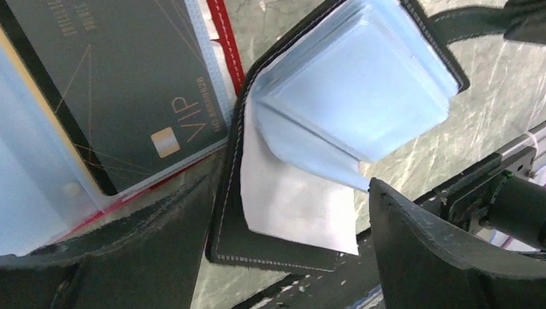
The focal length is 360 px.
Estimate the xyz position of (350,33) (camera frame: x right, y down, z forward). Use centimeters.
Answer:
(3.0, -4.7, 13.6)

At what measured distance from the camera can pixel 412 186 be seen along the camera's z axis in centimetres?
29.2

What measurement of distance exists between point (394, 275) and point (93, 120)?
0.112 meters

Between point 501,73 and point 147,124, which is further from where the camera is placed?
point 501,73

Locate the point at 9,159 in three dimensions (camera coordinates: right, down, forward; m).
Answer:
(-0.084, 0.001, 0.123)

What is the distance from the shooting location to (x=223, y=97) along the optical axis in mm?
156

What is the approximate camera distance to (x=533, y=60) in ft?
1.171

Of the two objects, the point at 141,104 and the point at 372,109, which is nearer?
the point at 141,104

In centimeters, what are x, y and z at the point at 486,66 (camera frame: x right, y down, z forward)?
(18.8, -7.7, 30.1)

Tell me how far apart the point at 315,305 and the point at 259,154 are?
155 millimetres

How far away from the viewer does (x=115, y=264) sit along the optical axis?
77mm

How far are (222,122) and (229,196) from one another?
1.27 inches

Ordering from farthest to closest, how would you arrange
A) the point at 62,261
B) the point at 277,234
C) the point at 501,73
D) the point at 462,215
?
the point at 462,215 → the point at 501,73 → the point at 277,234 → the point at 62,261

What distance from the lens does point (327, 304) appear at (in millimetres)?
273

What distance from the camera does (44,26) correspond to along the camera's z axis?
11.4cm

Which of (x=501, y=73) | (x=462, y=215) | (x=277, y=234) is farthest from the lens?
(x=462, y=215)

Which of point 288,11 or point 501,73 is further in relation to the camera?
point 501,73

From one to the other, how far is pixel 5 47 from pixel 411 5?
5.49 inches

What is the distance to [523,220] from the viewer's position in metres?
0.340

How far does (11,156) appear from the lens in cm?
12.3

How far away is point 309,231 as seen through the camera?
173mm

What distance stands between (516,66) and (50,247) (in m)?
0.400

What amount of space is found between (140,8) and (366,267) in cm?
24.7
